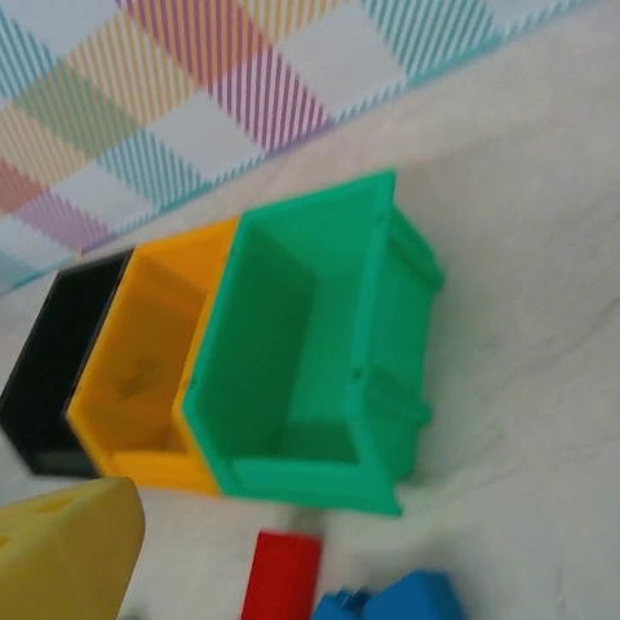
Q: Would cropping away the right half of this picture keep the orange bin located at (128, 423) in view?
A: yes
Q: Scanning this image left to right, as in English, would you reach the blue lego located at (424, 594) after or before the centre?
A: after
Q: In a horizontally flipped copy of this photo, which side of the red lego located at (286, 558) would the blue lego located at (424, 594) be on: right or left?
A: left
